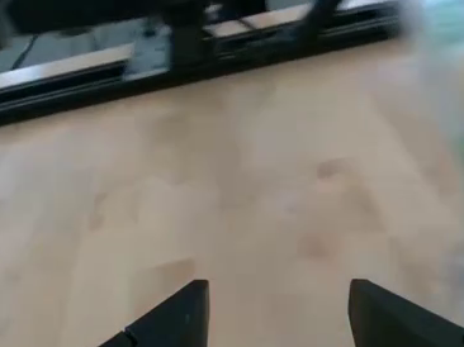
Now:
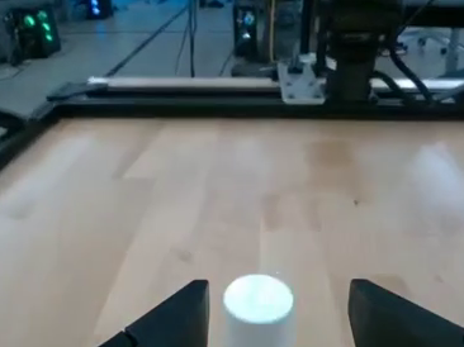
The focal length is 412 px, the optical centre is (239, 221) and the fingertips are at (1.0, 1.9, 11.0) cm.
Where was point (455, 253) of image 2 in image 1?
[250, 221]
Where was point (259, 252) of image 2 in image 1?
[77, 259]
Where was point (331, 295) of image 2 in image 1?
[129, 291]
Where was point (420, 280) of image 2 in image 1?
[210, 258]
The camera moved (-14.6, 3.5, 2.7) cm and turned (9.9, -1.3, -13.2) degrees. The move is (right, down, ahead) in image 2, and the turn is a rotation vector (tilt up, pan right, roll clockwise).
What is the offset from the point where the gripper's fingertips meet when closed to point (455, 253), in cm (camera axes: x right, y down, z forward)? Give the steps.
Same point in image 1: (250, 221)
Lens distortion: small
With the camera's turn undone = (250, 221) rotated by (-9.9, 1.3, 13.2) degrees = (251, 296)
Parallax in x = 251 - 455 = -204 px
Pixels from centre = 251 - 239 = 12 px
Depth = (focal length * move right - pixels from centre * move ahead) / parallax = (412 * (-14.6) - 12 * 2.7) / (-204) = (-6015.2 - 32.4) / (-204) = -6047.6 / (-204) = 29.6 cm
Right of the camera: about 15.7 cm
Down from the camera: about 2.3 cm
From the fingertips = (right, down, depth) - fingertips = (15.7, 2.3, 29.6) - (1.0, 1.9, 11.0) = (14.7, 0.4, 18.6) cm
Between the fingers? no
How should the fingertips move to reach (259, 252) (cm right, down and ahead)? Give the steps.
Same point in image 1: (77, 259)
Lens distortion: small
With the camera's turn undone = (77, 259) rotated by (-9.9, 1.3, 13.2) degrees = (71, 293)
Parallax in x = 71 - 259 = -188 px
Pixels from centre = 71 - 239 = -168 px
Depth = (focal length * move right - pixels from centre * move ahead) / parallax = (412 * (-14.6) - (-168) * 2.7) / (-188) = (-6015.2 - (-453.6)) / (-188) = -5561.6 / (-188) = 29.6 cm
Right of the camera = (x - centre x) * depth / focal length = (259 - 239) * 29.6 / 412 = 1.4 cm
Down from the camera = (y - centre y) * depth / focal length = (252 - 221) * 29.6 / 412 = 2.2 cm
From the fingertips = (right, down, depth) - fingertips = (1.4, 2.2, 29.6) - (1.0, 1.9, 11.0) = (0.4, 0.3, 18.6) cm
Between the fingers? no
